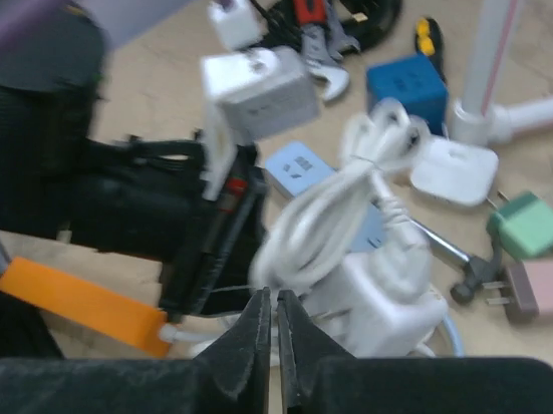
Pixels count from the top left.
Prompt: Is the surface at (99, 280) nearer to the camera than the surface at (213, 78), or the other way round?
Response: The surface at (213, 78)

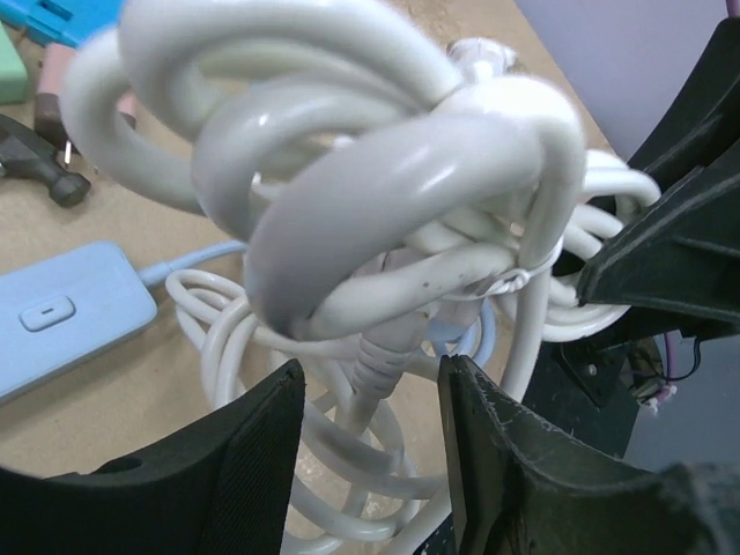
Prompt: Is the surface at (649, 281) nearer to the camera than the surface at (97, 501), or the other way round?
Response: The surface at (97, 501)

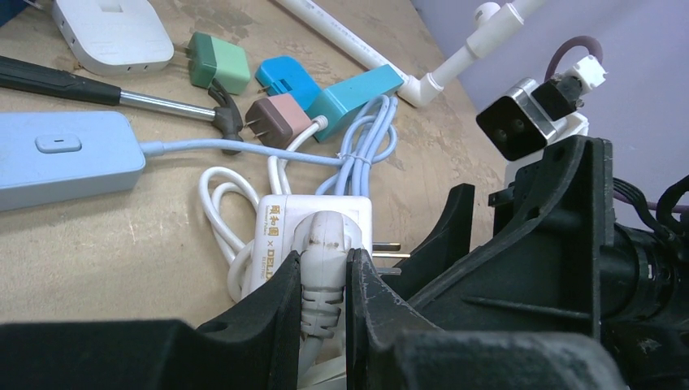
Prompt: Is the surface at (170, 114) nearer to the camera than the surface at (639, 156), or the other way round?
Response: The surface at (170, 114)

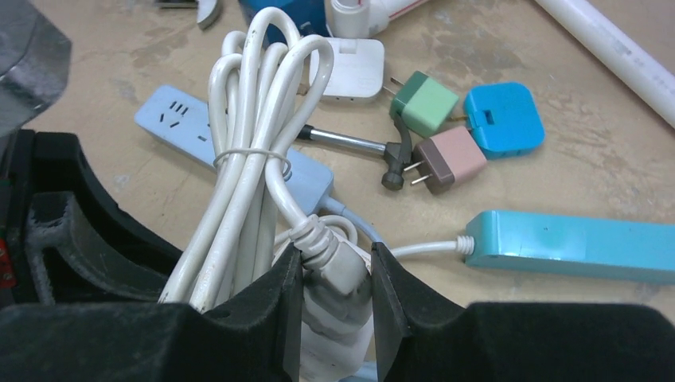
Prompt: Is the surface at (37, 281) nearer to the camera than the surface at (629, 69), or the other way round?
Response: The surface at (37, 281)

